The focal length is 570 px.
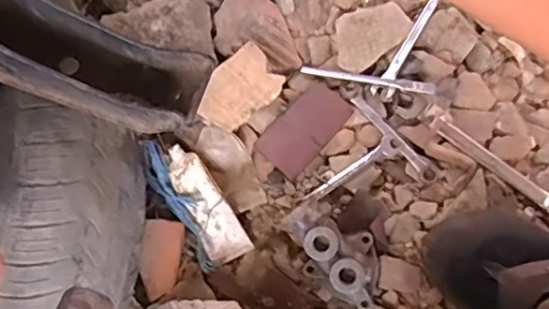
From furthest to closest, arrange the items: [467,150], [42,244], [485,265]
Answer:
1. [467,150]
2. [485,265]
3. [42,244]

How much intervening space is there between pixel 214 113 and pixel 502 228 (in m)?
0.31

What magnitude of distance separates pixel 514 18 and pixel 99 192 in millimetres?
326

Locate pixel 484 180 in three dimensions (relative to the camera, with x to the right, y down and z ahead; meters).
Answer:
(0.217, 0.027, 0.588)

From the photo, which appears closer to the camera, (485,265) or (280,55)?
(485,265)

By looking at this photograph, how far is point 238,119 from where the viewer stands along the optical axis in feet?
1.92

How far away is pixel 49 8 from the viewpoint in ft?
1.34

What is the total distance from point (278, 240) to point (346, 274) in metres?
0.09

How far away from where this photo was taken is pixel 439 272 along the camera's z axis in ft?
1.80

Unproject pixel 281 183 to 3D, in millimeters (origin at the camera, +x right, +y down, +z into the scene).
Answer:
(7, 31, 597)

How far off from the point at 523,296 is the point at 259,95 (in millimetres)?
319

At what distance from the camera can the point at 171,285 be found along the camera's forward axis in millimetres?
558

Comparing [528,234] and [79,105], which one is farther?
[528,234]

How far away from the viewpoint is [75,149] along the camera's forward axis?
1.461 ft

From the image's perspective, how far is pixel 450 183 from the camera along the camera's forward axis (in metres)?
0.60

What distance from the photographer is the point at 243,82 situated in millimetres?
595

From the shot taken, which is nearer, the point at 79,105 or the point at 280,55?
the point at 79,105

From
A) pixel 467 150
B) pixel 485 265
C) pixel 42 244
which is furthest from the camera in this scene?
pixel 467 150

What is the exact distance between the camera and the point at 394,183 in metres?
0.59

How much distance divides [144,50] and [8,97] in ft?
0.39

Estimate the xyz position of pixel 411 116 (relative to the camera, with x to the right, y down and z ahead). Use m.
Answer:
(0.144, -0.040, 0.597)

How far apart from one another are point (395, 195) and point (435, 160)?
5.5 cm

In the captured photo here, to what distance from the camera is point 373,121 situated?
60.5 cm
